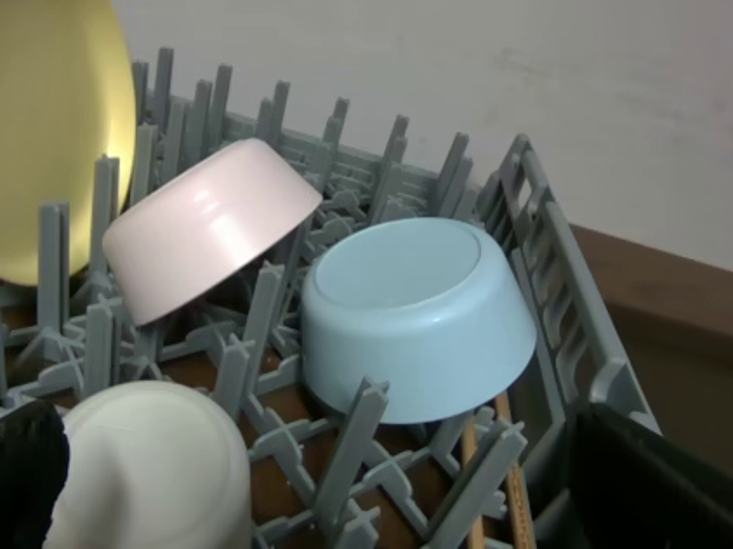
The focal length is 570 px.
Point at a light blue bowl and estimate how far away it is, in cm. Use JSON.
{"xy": [416, 313], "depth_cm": 23.8}
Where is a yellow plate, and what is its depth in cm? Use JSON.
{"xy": [6, 96], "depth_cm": 29.6}
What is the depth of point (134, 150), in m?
0.366
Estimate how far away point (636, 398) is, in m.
0.231
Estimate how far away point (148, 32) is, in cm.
59.4
